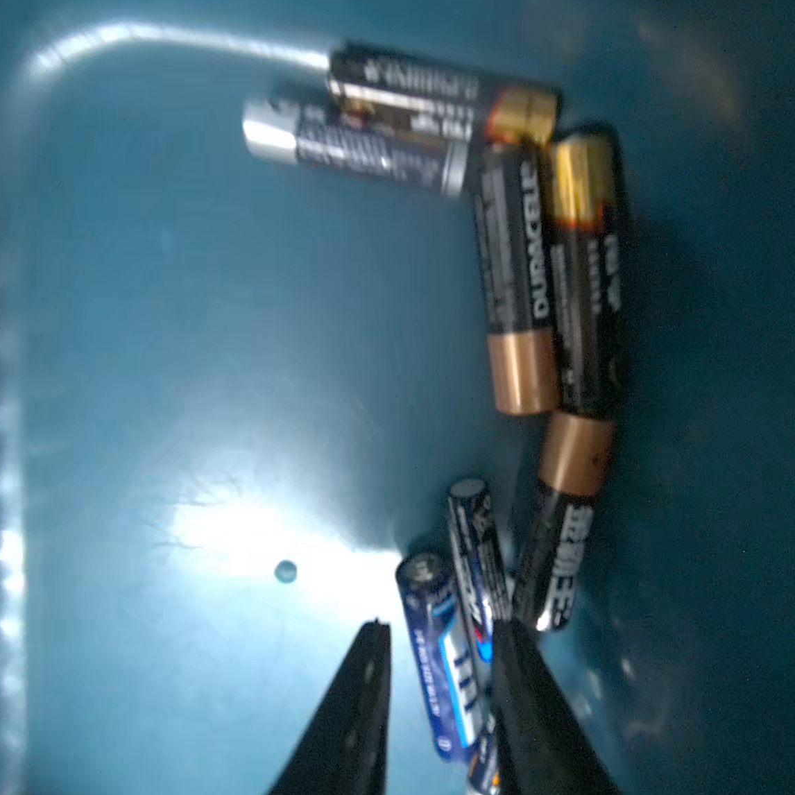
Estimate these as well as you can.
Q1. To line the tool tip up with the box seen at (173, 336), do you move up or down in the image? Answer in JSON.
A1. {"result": "up"}

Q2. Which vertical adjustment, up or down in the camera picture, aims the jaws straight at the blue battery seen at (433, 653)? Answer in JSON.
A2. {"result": "down"}

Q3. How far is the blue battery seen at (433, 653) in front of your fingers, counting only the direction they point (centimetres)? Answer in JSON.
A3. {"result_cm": 0.7}

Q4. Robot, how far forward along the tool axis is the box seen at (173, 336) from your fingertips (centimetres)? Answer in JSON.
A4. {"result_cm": 3.3}

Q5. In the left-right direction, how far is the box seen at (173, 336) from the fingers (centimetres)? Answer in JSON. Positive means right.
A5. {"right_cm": -5.5}

